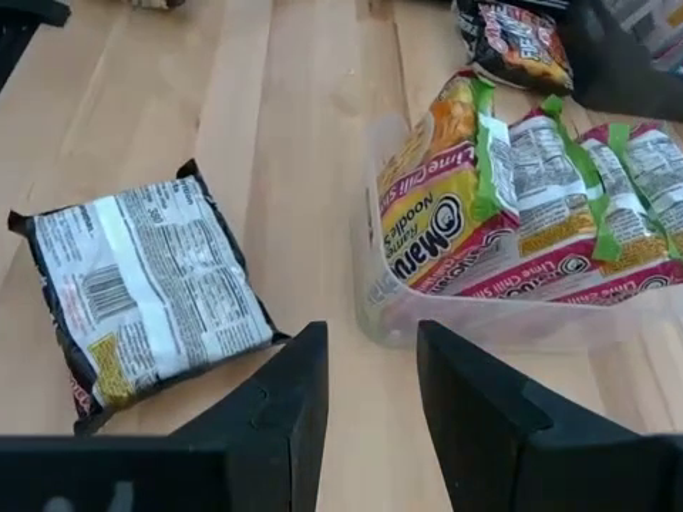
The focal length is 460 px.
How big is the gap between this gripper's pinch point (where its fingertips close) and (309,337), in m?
0.022

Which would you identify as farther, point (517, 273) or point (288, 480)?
point (517, 273)

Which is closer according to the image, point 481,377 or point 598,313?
point 481,377

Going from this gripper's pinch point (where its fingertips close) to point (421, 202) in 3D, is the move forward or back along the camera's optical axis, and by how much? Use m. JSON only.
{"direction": "forward", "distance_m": 0.135}

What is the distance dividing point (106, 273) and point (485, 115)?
21.9 centimetres

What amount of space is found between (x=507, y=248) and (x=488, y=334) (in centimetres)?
6.5

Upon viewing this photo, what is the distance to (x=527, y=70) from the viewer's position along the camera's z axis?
0.471 metres

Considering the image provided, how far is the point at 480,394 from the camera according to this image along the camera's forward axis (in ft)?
0.229

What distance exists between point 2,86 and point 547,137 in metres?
0.393

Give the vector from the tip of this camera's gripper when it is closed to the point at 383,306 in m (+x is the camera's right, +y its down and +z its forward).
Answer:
(0.015, 0.009, 0.157)

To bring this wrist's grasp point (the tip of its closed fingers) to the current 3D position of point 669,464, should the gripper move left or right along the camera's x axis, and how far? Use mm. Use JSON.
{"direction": "right", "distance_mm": 16}

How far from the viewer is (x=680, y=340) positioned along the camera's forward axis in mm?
355

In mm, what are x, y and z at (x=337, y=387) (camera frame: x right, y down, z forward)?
(-2, 79, 277)

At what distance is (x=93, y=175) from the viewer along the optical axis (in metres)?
0.323

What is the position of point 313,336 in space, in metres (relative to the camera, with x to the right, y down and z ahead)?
(-0.006, 0.017, 0.095)

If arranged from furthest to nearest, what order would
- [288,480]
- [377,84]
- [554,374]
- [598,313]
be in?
[377,84]
[554,374]
[598,313]
[288,480]

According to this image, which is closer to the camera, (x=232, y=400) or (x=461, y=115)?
(x=232, y=400)

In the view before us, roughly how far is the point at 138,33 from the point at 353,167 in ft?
0.773

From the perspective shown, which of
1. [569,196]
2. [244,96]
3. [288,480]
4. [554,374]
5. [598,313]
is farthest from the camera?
[244,96]

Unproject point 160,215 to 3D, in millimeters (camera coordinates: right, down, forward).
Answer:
(-105, -23, 267)

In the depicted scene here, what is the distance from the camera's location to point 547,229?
9.47 inches

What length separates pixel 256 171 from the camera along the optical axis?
35.6 centimetres

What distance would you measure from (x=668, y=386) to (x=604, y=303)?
0.124 metres

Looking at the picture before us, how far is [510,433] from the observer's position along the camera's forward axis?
6.1cm

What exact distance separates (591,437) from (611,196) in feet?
0.803

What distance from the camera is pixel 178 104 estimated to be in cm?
37.9

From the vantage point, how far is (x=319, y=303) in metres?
0.305
